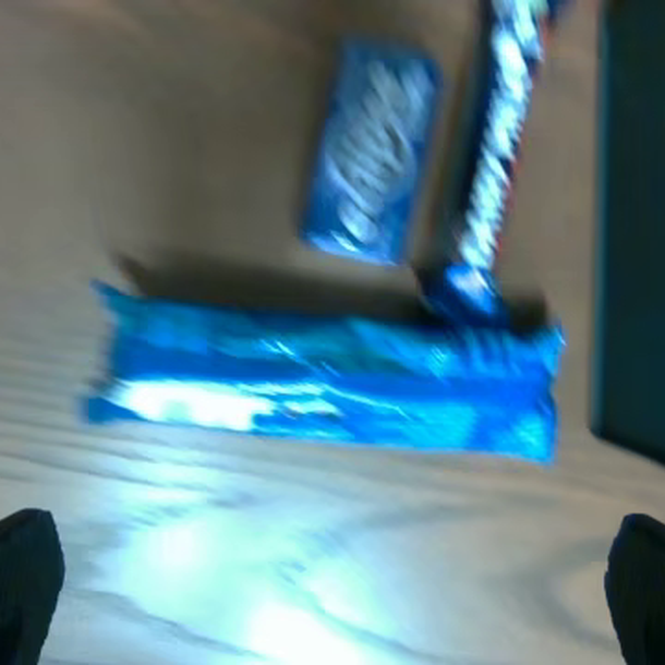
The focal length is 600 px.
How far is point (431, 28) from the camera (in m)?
0.242
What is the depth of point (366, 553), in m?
0.256
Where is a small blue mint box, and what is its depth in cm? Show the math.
Pixel: (375, 137)
Edges: (350, 258), (396, 47)
Apparent span = sqrt((396 - 350)^2 + (258 - 47)^2) = 216 px
True span: about 7.8 cm
Distance from the camera = focal length * true span / apparent span = 600 * 7.8 / 216 = 21.7 cm
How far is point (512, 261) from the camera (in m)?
0.255
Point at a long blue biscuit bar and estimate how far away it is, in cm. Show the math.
Pixel: (344, 379)
Edges: (110, 355), (549, 393)
Apparent span = sqrt((549 - 110)^2 + (393 - 355)^2) = 441 px
True span: about 15.8 cm
Distance from the camera = focal length * true span / apparent span = 600 * 15.8 / 441 = 21.5 cm
